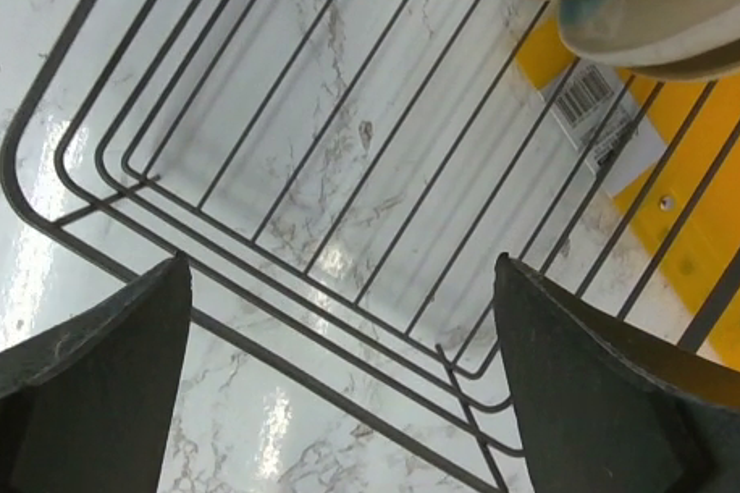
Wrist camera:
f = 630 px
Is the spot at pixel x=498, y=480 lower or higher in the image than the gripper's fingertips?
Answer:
In the image, the spot at pixel x=498, y=480 appears lower than the gripper's fingertips.
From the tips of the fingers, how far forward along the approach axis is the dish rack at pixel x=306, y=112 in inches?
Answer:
Approx. 6.3 inches.
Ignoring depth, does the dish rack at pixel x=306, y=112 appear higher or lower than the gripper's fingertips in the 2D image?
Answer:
The dish rack at pixel x=306, y=112 is higher in the 2D image.
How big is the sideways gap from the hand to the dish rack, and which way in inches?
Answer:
Roughly 0.8 inches to the left for the dish rack.
